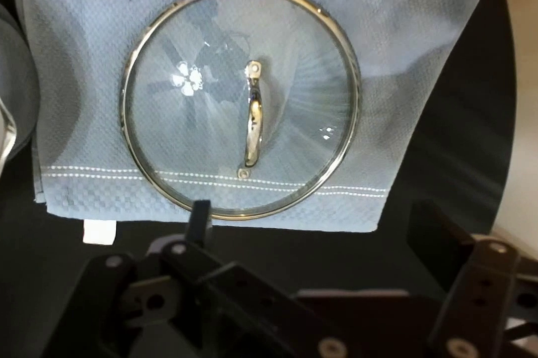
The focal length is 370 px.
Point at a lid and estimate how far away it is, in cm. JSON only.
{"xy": [240, 92], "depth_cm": 38.9}
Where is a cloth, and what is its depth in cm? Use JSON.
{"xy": [83, 33], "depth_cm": 34.1}
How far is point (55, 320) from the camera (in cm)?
48.4
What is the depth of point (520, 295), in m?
0.113
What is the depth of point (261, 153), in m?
0.422
